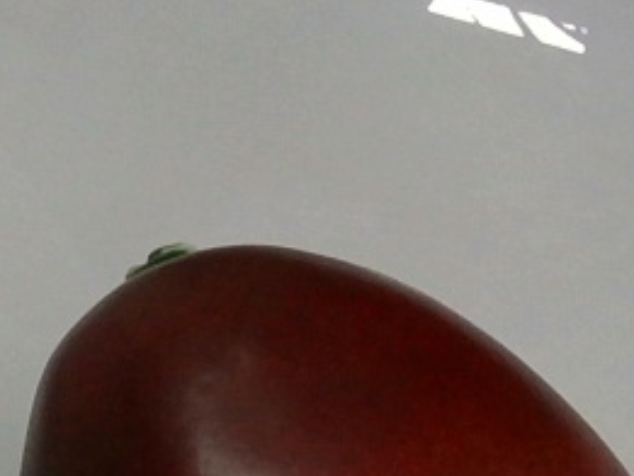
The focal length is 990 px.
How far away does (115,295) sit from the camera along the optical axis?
3.78 inches

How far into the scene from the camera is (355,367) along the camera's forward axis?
8.0 cm

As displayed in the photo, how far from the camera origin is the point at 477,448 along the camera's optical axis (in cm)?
7.6

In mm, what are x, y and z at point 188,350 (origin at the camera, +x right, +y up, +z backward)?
(-11, -10, -82)

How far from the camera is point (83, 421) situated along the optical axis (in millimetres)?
81

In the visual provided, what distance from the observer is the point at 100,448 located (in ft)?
0.256

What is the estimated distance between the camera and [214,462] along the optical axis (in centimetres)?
7.3

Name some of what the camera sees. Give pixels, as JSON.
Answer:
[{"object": "glossy scale", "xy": [557, 200]}]

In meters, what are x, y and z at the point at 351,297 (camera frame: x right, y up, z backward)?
(0.003, -0.005, -0.087)

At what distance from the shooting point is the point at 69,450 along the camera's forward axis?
80mm

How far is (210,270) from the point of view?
9.1cm
